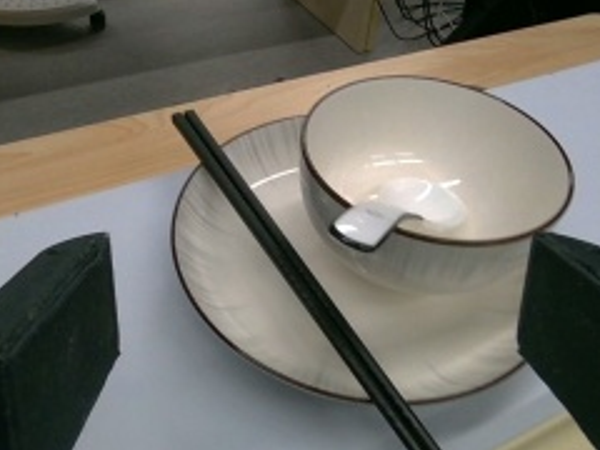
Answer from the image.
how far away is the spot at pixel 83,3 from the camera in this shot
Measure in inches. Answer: Somewhere near 61.7 inches.
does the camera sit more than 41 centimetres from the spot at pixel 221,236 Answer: no
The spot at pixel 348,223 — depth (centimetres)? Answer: Maybe 17.9 centimetres.
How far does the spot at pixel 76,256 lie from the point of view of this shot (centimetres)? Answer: Somewhere near 8.1 centimetres.
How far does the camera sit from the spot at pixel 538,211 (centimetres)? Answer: It's 24.0 centimetres away.
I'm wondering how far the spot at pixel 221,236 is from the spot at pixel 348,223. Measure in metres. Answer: Roughly 0.109 metres in a straight line.
